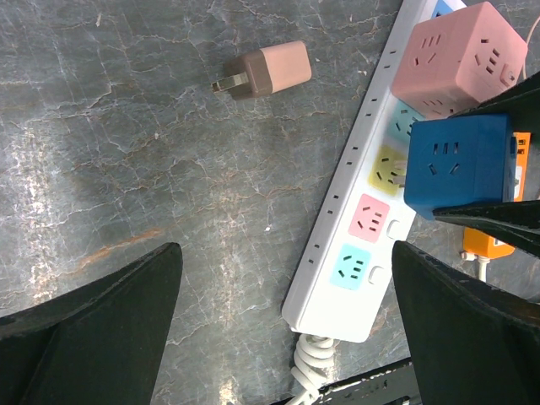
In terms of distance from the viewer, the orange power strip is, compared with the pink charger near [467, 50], farther.
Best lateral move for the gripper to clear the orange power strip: left.
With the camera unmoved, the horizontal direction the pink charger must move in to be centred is left.
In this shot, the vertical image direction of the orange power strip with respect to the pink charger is down.
